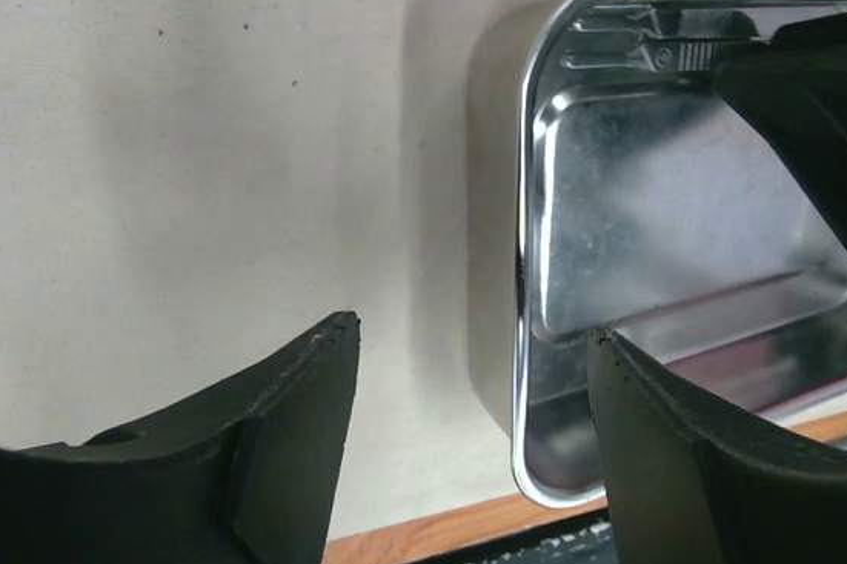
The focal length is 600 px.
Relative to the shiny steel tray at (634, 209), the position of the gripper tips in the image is lower.
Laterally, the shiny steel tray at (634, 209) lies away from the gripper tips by 2.3 inches right.
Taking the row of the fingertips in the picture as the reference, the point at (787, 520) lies below it.
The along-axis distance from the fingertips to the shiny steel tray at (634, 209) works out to 3.0 inches.
